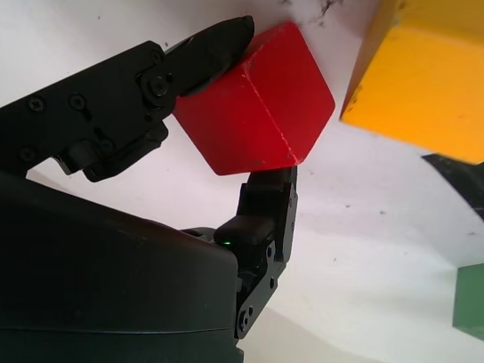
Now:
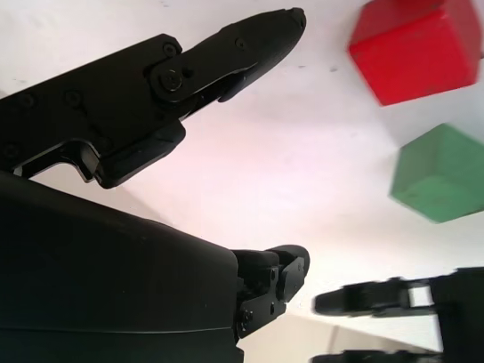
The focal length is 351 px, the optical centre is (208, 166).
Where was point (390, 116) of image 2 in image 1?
[445, 248]
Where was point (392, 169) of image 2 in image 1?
[450, 279]
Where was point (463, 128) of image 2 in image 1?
out of view
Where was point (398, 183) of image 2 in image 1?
[460, 315]
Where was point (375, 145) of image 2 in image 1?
[429, 262]
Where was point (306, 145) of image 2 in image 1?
[356, 253]
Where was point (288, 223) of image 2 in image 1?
[339, 297]
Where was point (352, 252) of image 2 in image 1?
[409, 323]
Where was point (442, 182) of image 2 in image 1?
out of view
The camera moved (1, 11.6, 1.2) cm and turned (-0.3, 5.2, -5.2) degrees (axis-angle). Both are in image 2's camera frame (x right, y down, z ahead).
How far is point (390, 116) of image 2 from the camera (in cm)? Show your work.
Same point in image 1: (445, 248)
Lens distortion: small
Without the rotation = (445, 248) rotated by (0.3, -5.2, 5.2) degrees = (393, 260)
Parallax in y = 260 - 116 = 144 px
Pixels from centre = 260 - 166 = 94 px
Depth = (focal length * move down - pixels from centre * move ahead) / parallax = (351 * 11.6 - 94 * 1.2) / 144 = (4071.6 - 112.8) / 144 = 3958.8 / 144 = 27.5 cm
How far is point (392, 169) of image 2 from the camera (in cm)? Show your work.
Same point in image 1: (450, 279)
Lens distortion: small
Without the rotation = (450, 279) rotated by (0.3, -5.2, 5.2) degrees = (395, 290)
Parallax in y = 290 - 169 = 121 px
Pixels from centre = 290 - 166 = 124 px
Depth = (focal length * move down - pixels from centre * move ahead) / parallax = (351 * 11.6 - 124 * 1.2) / 121 = (4071.6 - 148.8) / 121 = 3922.8 / 121 = 32.4 cm
